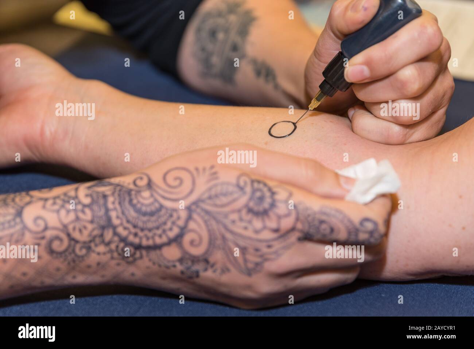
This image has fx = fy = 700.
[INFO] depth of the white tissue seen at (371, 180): 42.9cm
